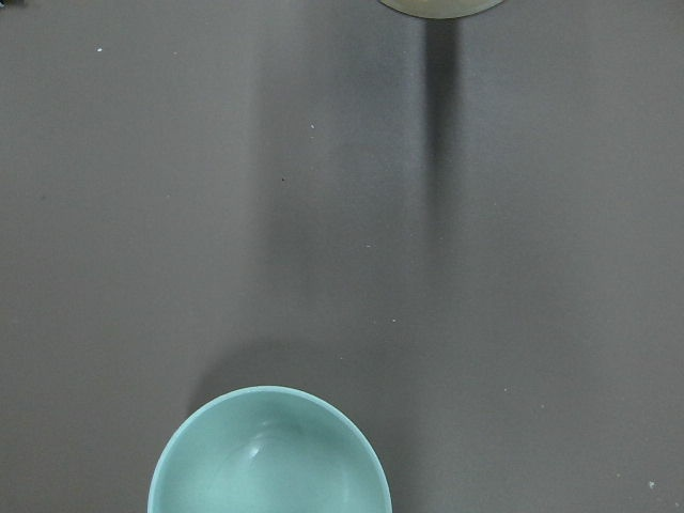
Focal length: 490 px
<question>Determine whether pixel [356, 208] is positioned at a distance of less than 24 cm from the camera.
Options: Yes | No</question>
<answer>No</answer>
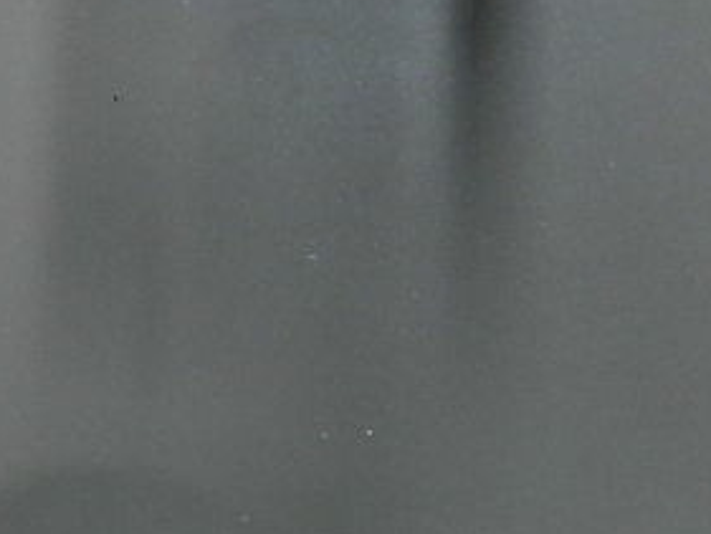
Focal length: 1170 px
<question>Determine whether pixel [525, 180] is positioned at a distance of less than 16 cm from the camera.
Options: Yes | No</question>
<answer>No</answer>
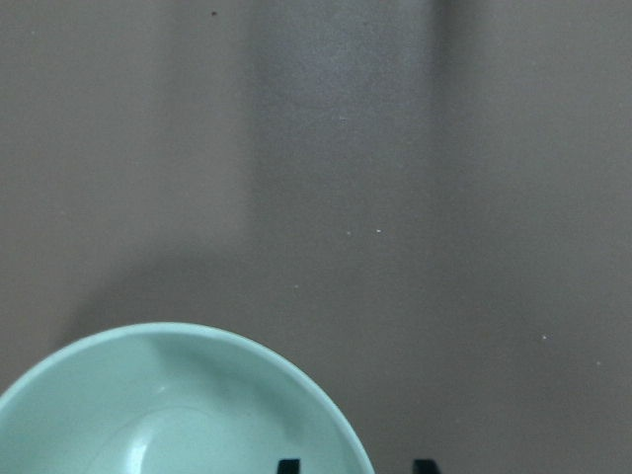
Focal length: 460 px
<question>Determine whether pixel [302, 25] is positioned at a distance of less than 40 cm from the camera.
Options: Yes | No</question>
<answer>Yes</answer>
